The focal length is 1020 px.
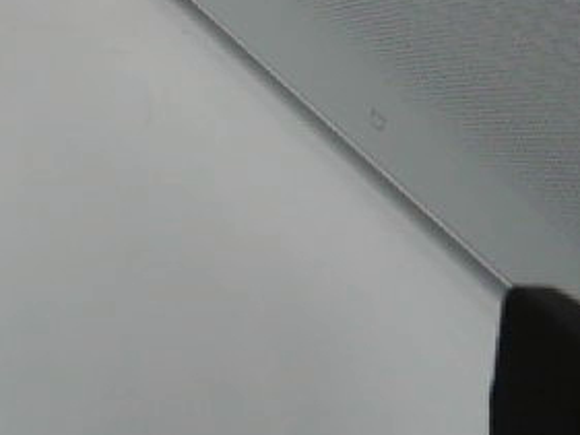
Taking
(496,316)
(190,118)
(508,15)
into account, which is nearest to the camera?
(508,15)

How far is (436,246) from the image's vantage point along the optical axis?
0.44 metres

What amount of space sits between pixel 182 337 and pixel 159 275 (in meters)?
0.03

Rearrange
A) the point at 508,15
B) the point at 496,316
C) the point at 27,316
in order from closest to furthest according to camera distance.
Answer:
1. the point at 508,15
2. the point at 27,316
3. the point at 496,316

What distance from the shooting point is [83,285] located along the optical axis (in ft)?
1.33

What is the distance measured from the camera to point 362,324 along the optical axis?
0.41 m

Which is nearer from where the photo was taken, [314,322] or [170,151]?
[314,322]

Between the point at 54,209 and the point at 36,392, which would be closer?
the point at 36,392

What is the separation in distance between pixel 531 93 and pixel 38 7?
254 millimetres

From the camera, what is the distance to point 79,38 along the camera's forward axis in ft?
1.60

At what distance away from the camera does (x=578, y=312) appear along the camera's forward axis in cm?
11.9

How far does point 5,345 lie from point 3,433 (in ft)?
0.12

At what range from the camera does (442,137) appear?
0.42 meters

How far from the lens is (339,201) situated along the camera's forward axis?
0.45 m

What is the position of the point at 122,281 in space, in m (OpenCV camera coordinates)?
(-0.067, 0.026, 0.409)

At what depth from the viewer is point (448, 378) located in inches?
15.99

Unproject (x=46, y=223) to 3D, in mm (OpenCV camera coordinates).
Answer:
(-102, 3, 420)

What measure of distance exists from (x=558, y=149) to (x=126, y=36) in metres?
0.22

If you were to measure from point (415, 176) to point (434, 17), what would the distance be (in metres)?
0.08

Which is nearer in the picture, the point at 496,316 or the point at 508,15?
the point at 508,15

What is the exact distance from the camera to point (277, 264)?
1.395 ft

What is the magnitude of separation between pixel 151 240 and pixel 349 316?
0.09 m

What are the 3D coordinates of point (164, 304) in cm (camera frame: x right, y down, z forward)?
(-5.0, 3.5, 40.6)
